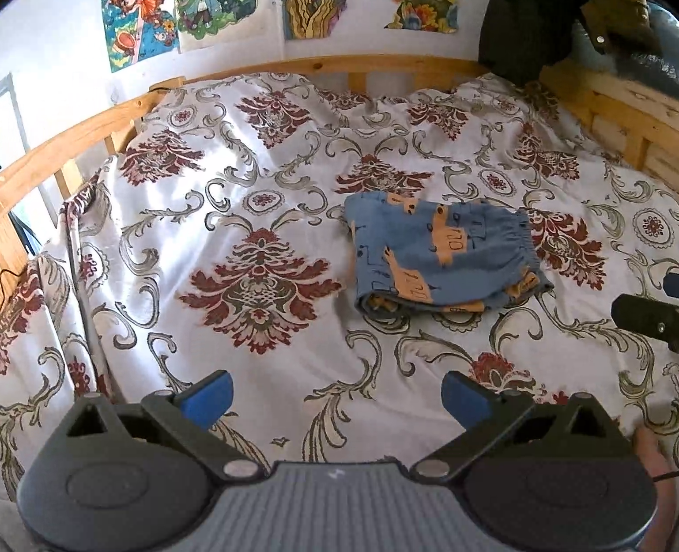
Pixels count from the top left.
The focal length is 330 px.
In this picture, how far from the camera is point (567, 231)? Measure in centimetres. Round it. Format: JSON Answer: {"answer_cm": 38}
Would you say point (251, 234) is behind point (526, 72), depth-wise, from the camera's view? Format: JSON Answer: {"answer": false}
Looking at this photo, what's the depth of point (347, 267)? Measure in centimetres. Round it. Format: JSON Answer: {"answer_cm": 35}
camera to point (80, 164) distance pls
Measure in centimetres. Round it. Format: JSON Answer: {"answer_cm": 42}
Along the viewing direction, how far away is point (229, 366)? Measure in centimetres. Round it. Format: JSON Answer: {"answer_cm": 25}
how about point (276, 26), is it farther than 50 centimeters from the camera
Format: JSON Answer: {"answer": true}
In three-dimensional space, how far apart are point (567, 231) and point (251, 234)? Measure in centimetres. Round it. Format: JSON Answer: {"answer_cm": 44}
how far away is point (347, 267) from point (80, 164)
Measure in centimetres. Round it. Format: JSON Answer: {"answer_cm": 50}
